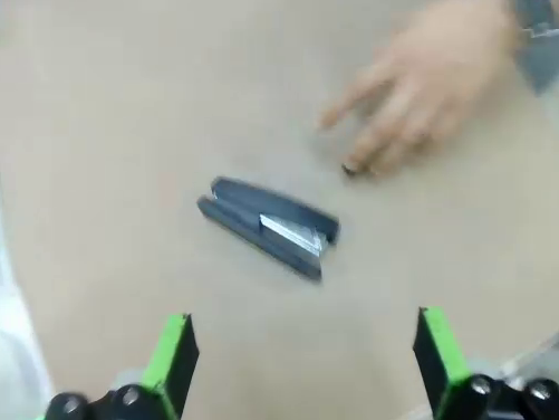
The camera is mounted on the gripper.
<question>What's the distance from my viewpoint to the spot at x=114, y=53? Reply in plain English.</question>
<answer>The depth of the spot at x=114, y=53 is 40.5cm.</answer>
<question>Tell me the distance from the camera to the spot at x=244, y=57. Reply in plain English.</question>
<answer>From the viewpoint of this photo, the spot at x=244, y=57 is 39.8cm away.</answer>
<question>What's the distance from my viewpoint to the black stapler @ x=267, y=228? Reply in plain English.</question>
<answer>The distance between the lens and the black stapler @ x=267, y=228 is 33.6cm.</answer>
<question>What distance separates the spot at x=239, y=60 from the camera? Reply in plain English.</question>
<answer>The camera is separated from the spot at x=239, y=60 by 39.8cm.</answer>
<question>how far away is the spot at x=393, y=402 from the camera in this shot
Reply in plain English.</question>
<answer>The estimated depth of the spot at x=393, y=402 from the camera is 32.1cm.</answer>
<question>Measure the spot at x=239, y=60 to the black stapler @ x=267, y=228, straight line. Reply in plain English.</question>
<answer>The estimated distance from the black stapler @ x=267, y=228 to the spot at x=239, y=60 is 18.4cm.</answer>
<question>How far into the scene is the spot at x=475, y=240, counting from the camera? Reply in plain English.</question>
<answer>Seen from the camera, the spot at x=475, y=240 lies at a depth of 35.2cm.</answer>
